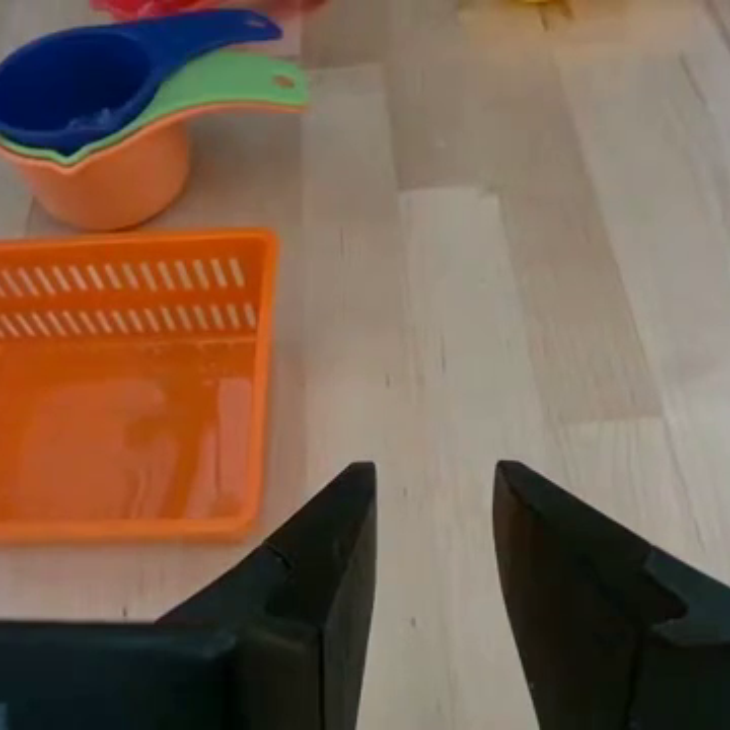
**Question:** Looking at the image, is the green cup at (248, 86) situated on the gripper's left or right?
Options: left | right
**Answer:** left

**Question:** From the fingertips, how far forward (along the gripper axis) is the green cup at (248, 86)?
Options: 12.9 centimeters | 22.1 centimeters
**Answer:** 22.1 centimeters

